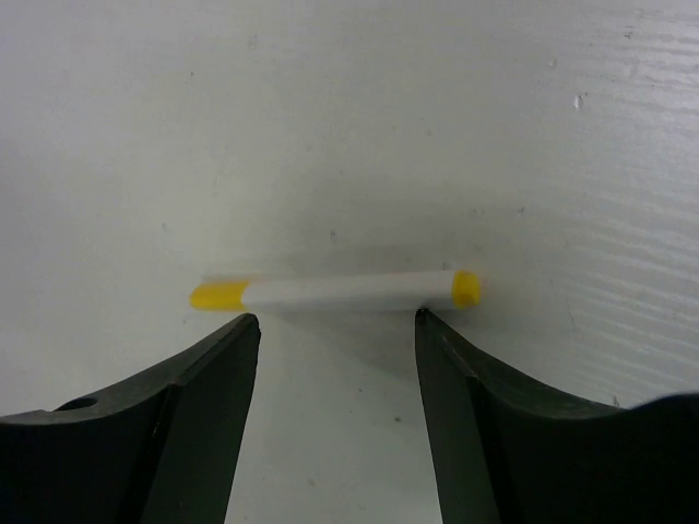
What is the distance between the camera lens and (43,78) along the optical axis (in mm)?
221

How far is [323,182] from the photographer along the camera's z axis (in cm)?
15.9

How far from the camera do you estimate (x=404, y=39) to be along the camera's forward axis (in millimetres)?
137

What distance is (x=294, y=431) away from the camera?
18.7 cm

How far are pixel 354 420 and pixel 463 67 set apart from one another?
133 mm

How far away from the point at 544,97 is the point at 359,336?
100 millimetres

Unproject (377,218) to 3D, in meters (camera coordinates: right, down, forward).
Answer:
(0.009, -0.016, 0.152)

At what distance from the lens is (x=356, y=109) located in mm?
149

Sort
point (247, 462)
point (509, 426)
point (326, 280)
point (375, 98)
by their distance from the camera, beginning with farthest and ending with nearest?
point (247, 462) > point (326, 280) > point (375, 98) > point (509, 426)

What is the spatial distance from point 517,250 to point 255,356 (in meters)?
0.090

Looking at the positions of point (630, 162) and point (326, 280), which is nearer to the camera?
point (630, 162)

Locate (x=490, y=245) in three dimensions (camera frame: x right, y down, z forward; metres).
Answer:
(0.044, -0.006, 0.137)

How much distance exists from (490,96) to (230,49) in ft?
0.335

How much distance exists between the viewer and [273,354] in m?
0.185

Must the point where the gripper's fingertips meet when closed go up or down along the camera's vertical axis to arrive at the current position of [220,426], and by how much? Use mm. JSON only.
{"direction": "down", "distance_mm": 20}

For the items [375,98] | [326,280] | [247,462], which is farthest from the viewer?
[247,462]

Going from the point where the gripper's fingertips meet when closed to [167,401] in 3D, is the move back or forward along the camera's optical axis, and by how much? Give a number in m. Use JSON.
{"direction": "back", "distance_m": 0.071}

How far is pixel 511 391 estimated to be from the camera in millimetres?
80

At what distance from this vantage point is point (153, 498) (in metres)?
0.071

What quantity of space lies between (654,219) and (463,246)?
0.052 meters

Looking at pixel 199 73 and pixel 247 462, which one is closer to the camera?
pixel 199 73

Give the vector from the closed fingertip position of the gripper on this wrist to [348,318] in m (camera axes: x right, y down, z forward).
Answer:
(0.004, 0.001, 0.015)

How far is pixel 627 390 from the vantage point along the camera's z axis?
0.126m

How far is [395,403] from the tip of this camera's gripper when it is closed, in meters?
0.042

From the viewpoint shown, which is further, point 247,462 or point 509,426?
point 247,462

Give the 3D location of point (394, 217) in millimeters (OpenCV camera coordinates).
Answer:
(15, -16, 149)

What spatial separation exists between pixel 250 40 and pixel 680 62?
13.7 cm
